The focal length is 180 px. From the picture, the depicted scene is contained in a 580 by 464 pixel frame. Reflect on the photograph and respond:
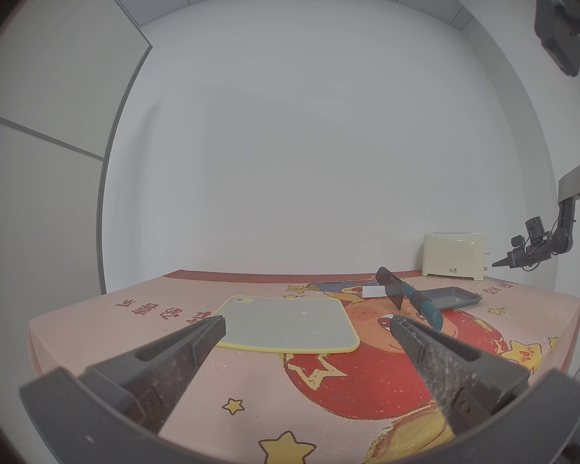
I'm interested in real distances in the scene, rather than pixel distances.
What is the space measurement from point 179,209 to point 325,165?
2.080ft

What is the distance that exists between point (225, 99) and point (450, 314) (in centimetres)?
109.3

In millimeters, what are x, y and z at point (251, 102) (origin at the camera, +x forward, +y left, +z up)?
(686, 180, 576)

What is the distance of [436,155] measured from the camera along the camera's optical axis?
639 mm

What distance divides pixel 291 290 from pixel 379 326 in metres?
0.266

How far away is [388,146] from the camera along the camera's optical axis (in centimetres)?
65.4

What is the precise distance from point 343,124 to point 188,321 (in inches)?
32.88

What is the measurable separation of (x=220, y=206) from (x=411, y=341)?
72.0cm

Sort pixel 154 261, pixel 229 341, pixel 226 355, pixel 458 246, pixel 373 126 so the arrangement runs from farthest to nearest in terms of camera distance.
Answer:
pixel 154 261, pixel 373 126, pixel 458 246, pixel 229 341, pixel 226 355

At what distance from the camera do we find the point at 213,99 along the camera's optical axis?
69.7 centimetres

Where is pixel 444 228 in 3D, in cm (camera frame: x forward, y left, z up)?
(63.7, -68.9, 1.8)

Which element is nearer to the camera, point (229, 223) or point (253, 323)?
point (253, 323)

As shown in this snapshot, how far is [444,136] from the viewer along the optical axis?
24.97 inches

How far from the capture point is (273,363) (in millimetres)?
190

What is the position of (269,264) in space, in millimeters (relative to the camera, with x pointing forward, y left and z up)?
(676, 80, -125)

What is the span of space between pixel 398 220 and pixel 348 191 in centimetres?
23.9

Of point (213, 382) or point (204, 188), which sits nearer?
point (213, 382)

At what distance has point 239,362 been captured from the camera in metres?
0.190

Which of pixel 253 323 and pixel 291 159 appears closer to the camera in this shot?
pixel 253 323

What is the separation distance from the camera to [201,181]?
0.693m

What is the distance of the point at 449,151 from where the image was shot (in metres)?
0.633

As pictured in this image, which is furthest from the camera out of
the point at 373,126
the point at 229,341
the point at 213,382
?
the point at 373,126

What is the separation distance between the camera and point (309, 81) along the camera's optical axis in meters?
0.673
